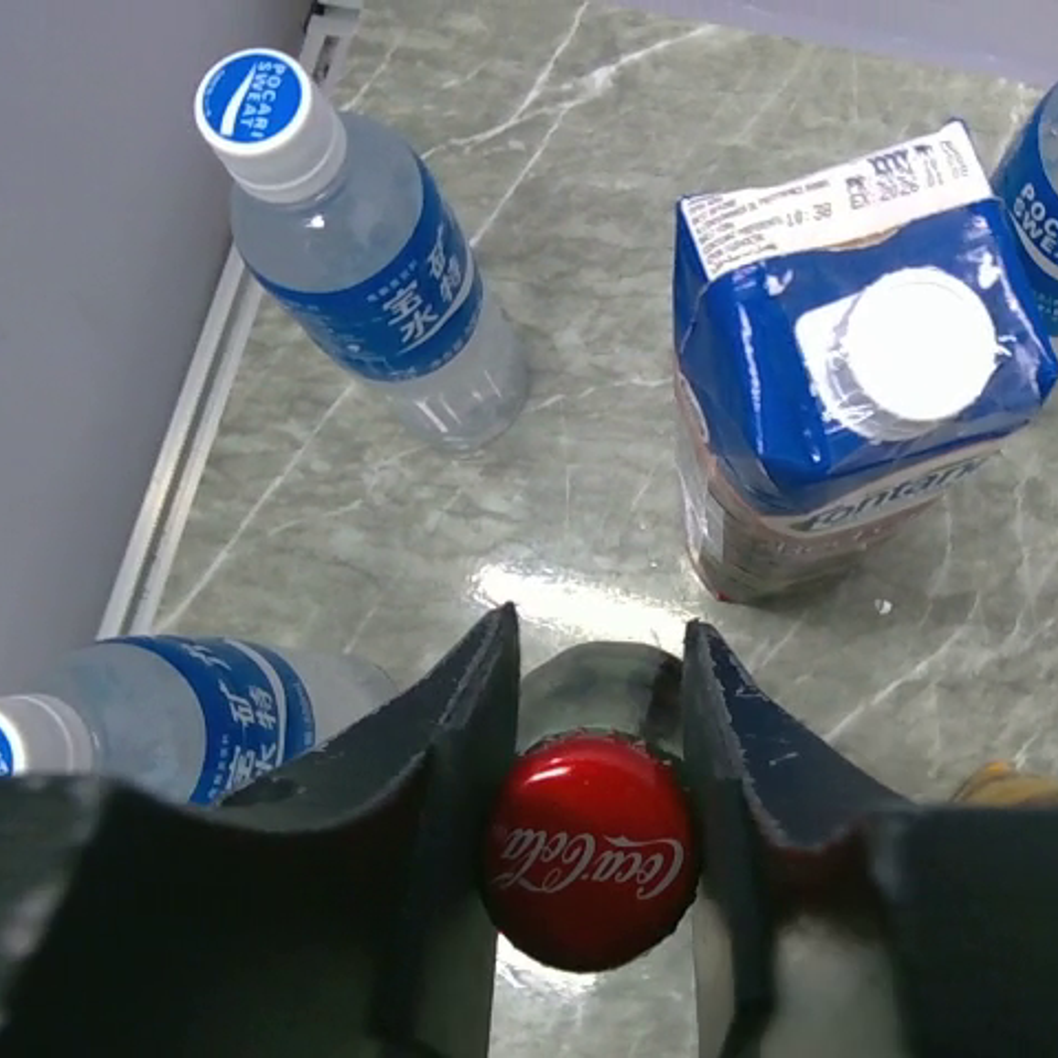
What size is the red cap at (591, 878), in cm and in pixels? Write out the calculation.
Physical span ≈ 2.7 cm
Edges: (591, 735), (591, 970)
Span in the image = 970 − 735 = 235 px
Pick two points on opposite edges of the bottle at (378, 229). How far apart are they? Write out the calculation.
Physical span ≈ 5.8 cm
Edges: (291, 313), (431, 179)
Span in the image = √((431 − 291)² + (313 − 179)²) = 194 px
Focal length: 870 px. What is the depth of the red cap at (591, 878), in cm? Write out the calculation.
Depth = focal length × physical span / span in the image = 870 × 2.7 / 235 = 10.0 cm
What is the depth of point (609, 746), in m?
0.104
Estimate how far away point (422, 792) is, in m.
0.082
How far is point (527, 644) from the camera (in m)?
0.389
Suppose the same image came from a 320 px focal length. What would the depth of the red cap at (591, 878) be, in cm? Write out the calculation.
Depth = focal length × physical span / span in the image = 320 × 2.7 / 235 = 3.7 cm
